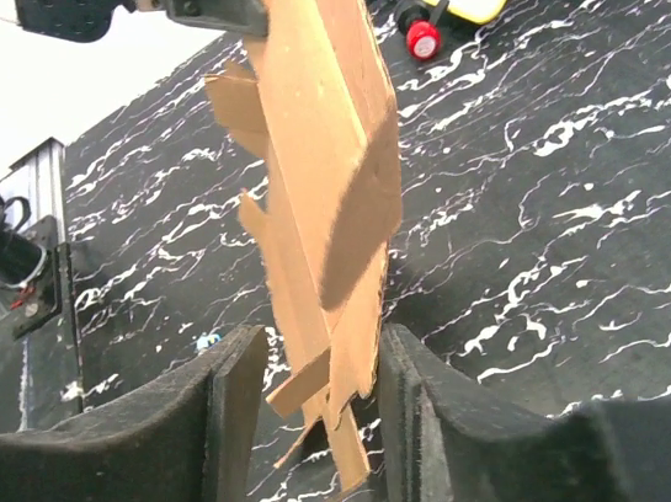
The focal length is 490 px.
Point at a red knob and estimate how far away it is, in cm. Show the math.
Position in the image: (422, 38)
Opposite edges: (423, 21), (423, 59)
Size in pixels = 59 − 21 = 38 px
True size ≈ 4.0 cm
Distance = focal length × true size ÷ size in pixels = 490 × 4.0 ÷ 38 = 51.6 cm
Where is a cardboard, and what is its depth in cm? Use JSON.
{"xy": [313, 110], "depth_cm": 21.7}
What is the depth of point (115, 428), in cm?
7.2
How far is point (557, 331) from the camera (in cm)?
34.4
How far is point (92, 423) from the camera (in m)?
0.07
